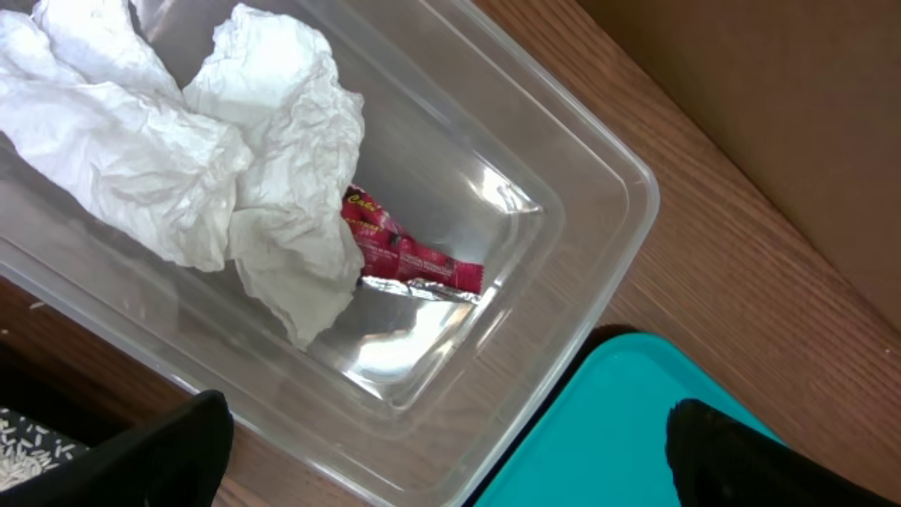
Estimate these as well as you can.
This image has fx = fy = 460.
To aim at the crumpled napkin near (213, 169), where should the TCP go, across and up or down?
left by 118 mm, up by 11 mm

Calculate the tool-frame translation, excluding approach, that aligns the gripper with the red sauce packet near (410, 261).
left by 22 mm, down by 43 mm

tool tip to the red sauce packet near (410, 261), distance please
164 mm

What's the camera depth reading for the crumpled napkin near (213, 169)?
227 mm

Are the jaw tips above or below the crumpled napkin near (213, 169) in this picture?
below

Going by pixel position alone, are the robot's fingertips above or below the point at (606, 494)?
above

